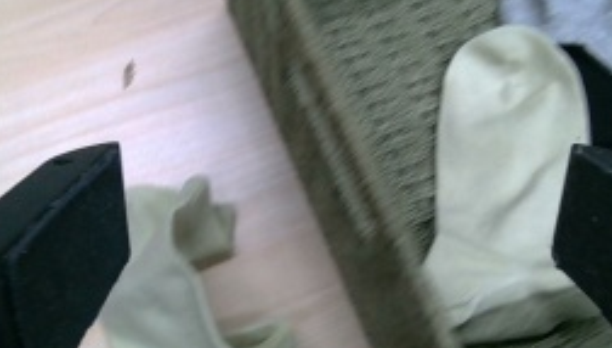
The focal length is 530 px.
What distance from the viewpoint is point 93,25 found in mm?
305

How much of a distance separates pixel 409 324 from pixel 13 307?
5.60 inches

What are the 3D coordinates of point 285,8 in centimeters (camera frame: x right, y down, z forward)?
(-0.7, -5.9, 18.7)

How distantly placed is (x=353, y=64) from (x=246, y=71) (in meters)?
0.061

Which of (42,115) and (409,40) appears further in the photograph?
(409,40)

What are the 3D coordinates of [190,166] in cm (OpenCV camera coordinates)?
(-6.3, -0.4, 28.6)

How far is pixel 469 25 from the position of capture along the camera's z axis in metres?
0.315

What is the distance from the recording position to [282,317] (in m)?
0.268

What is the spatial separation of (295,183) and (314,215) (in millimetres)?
20

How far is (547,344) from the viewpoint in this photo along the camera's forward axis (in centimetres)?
26.7

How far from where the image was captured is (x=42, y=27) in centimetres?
30.3

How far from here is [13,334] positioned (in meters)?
0.067

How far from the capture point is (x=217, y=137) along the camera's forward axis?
291 mm

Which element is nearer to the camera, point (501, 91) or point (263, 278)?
point (263, 278)

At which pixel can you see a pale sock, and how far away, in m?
[176,337], 0.248 m

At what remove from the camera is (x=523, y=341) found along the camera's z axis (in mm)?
267

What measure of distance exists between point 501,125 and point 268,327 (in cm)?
16.4

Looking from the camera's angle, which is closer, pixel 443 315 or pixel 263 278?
pixel 443 315
